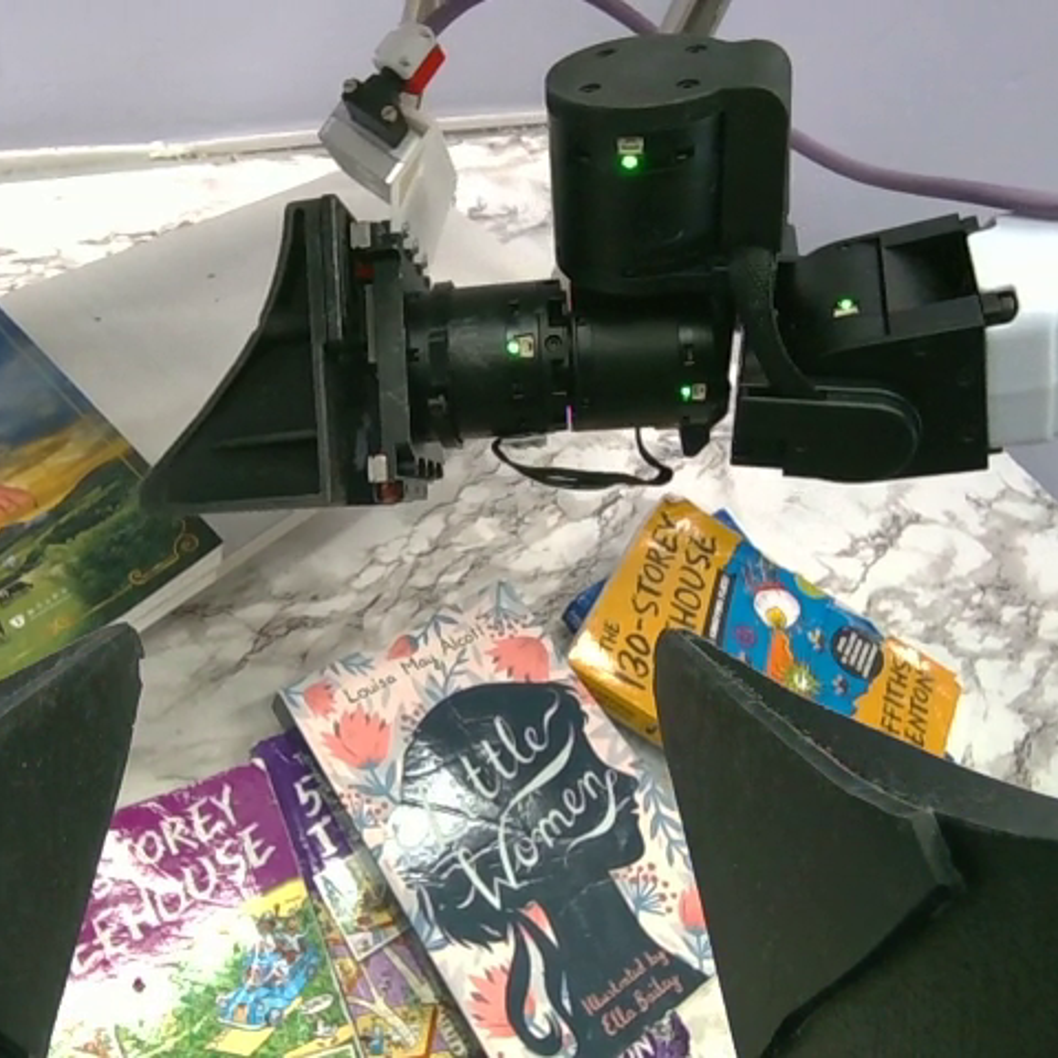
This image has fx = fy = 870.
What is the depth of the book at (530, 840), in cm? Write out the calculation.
Actual size ≈ 12.8 cm
Endpoints: (407, 915), (649, 770)
Size in pixels = sqrt((649 - 407)^2 + (915 - 770)^2) = 282 px
Distance = focal length * actual size / size in pixels = 870 * 12.8 / 282 = 39.5 cm
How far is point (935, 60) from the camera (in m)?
0.71
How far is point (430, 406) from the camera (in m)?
0.30
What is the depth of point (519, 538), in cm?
53.2
